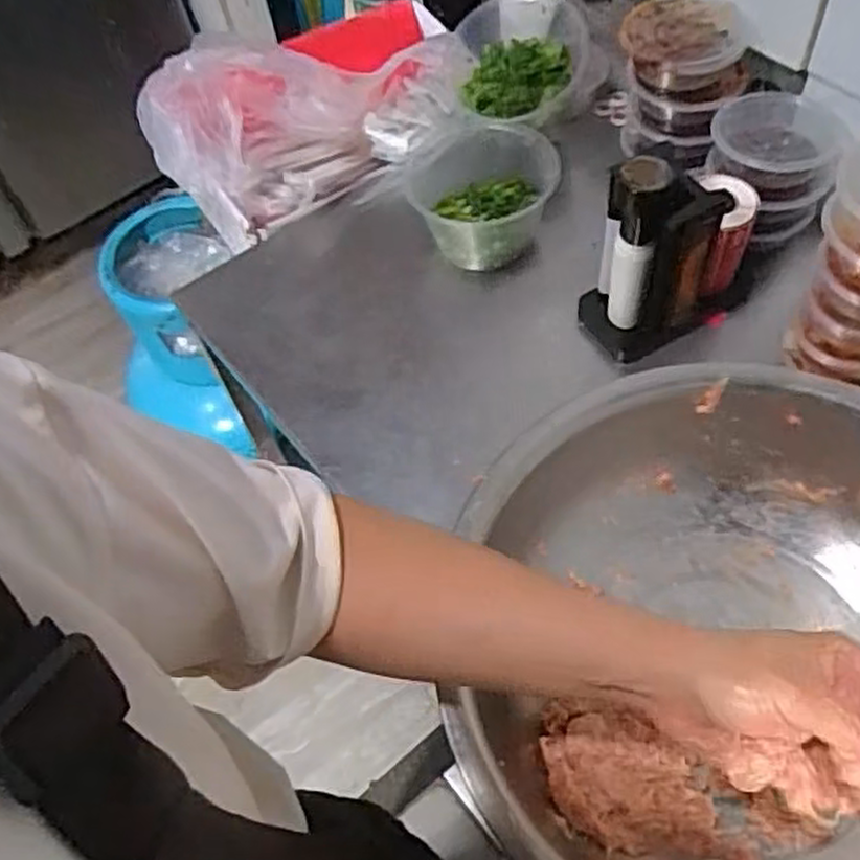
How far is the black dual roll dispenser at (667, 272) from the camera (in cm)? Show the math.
Endpoints: (670, 160), (619, 363)
Physical size ≈ 17.1 cm
Size in pixels = √((670 − 619)² + (363 − 160)²) = 209 px
Focal length ≈ 800 px
Depth = focal length × physical size ÷ size in pixels = 800 × 17.1 ÷ 209 = 65.5 cm
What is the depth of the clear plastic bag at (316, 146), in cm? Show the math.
Endpoints: (182, 188), (450, 34)
Physical size ≈ 32.9 cm
Size in pixels = √((450 − 182)² + (188 − 34)²) = 309 px
Depth = focal length × physical size ÷ size in pixels = 800 × 32.9 ÷ 309 = 85.2 cm
